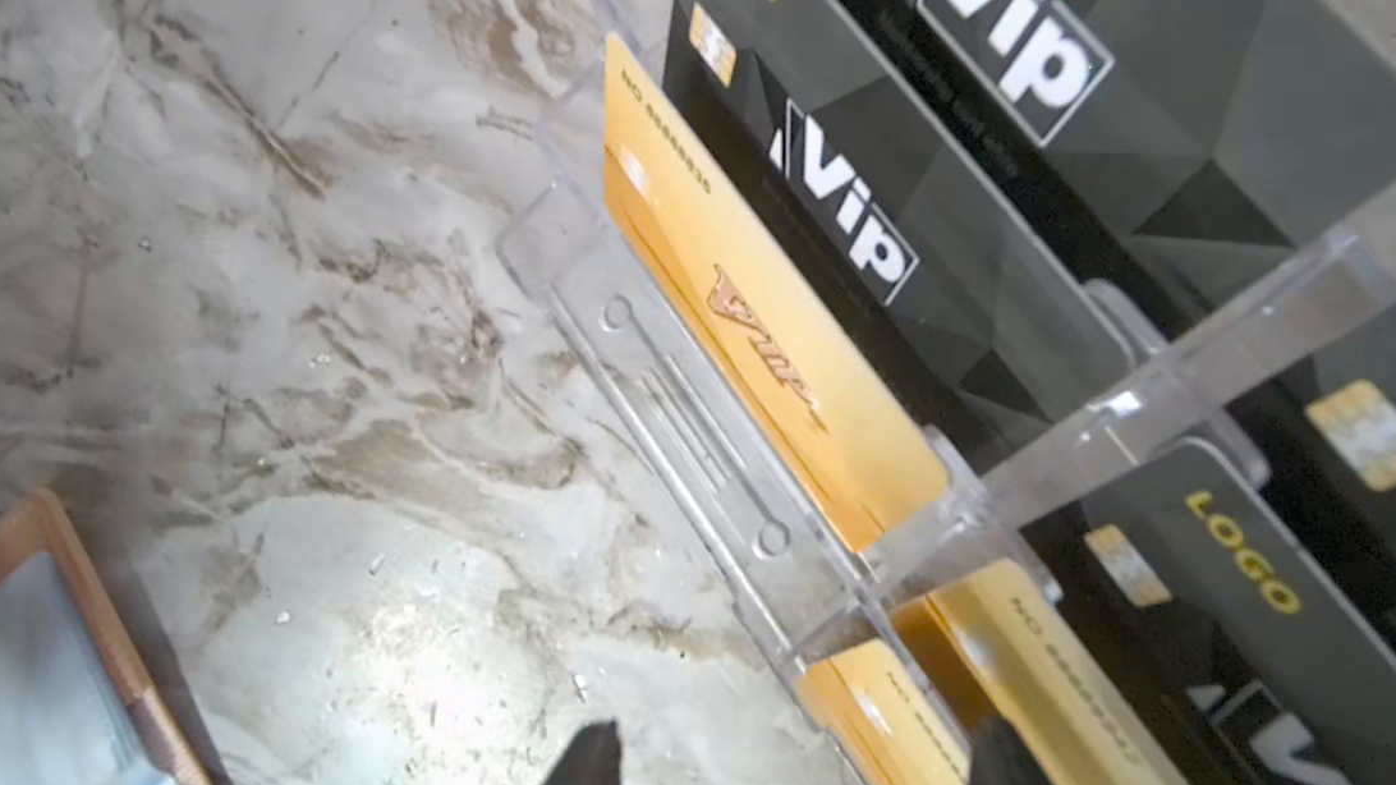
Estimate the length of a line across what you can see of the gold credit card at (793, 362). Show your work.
True span ≈ 8.5 cm
Opposite edges: (606, 100), (904, 518)
Span in pixels = √((904 − 606)² + (518 − 100)²) = 513 px
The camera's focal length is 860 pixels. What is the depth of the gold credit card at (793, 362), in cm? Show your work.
Depth = focal length × true span / span in pixels = 860 × 8.5 / 513 = 14.2 cm
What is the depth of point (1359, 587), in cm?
10.4
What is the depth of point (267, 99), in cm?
23.5
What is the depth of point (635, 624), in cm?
19.6
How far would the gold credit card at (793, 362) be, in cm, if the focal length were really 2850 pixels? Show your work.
Depth = focal length × true span / span in pixels = 2850 × 8.5 / 513 = 47.2 cm
